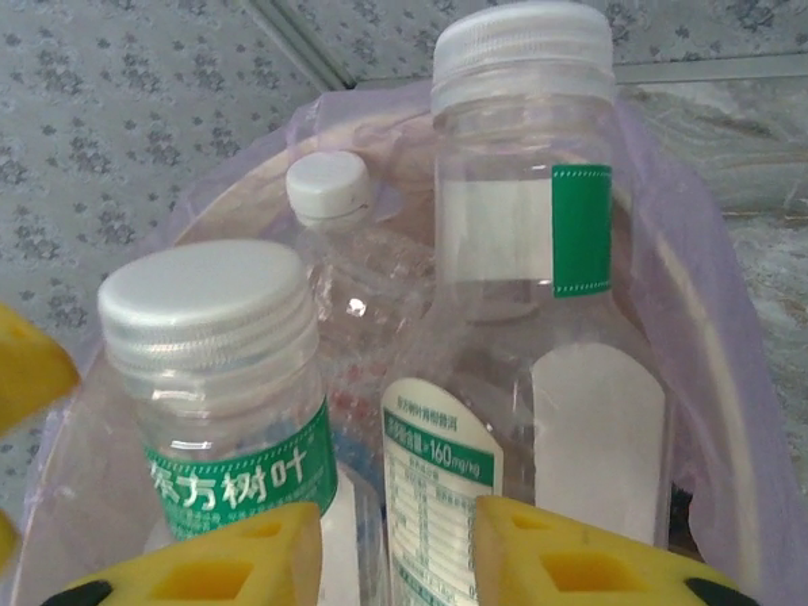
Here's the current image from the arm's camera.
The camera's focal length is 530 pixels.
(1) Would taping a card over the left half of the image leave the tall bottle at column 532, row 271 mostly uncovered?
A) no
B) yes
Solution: B
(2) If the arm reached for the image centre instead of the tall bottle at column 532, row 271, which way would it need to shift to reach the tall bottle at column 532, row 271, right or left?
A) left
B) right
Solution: B
